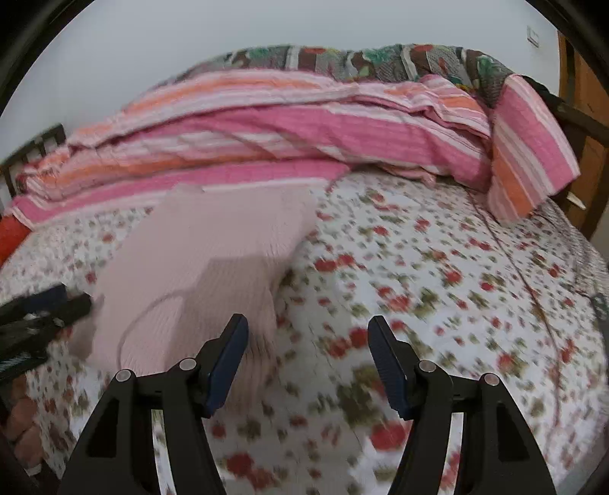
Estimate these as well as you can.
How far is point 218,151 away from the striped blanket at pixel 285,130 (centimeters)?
roughly 13.9 cm
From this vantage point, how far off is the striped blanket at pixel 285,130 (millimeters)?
roughly 350 mm
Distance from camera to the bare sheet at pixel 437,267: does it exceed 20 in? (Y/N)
N
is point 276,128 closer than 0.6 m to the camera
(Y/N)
Y
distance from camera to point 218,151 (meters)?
roughly 0.388 m
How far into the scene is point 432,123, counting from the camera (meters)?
roughly 0.330 m
